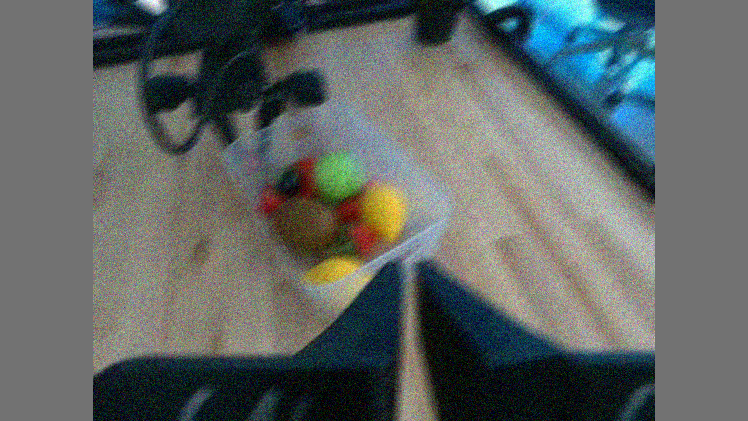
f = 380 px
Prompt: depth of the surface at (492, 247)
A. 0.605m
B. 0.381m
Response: B.

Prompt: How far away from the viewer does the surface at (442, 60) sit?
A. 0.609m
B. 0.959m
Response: A.

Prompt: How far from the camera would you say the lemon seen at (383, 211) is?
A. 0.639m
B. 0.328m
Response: B.

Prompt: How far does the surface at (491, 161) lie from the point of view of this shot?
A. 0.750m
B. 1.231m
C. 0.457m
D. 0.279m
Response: C.

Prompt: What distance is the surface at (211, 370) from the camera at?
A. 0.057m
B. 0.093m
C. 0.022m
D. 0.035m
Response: D.

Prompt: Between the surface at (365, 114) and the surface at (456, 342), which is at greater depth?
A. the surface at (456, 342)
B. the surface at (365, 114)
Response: B.

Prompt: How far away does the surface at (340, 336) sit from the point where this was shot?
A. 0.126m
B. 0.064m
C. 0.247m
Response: B.

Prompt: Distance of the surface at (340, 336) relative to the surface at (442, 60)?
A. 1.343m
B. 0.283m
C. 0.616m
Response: C.

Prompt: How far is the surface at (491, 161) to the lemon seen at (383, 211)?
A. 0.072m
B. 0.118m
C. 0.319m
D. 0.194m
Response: D.

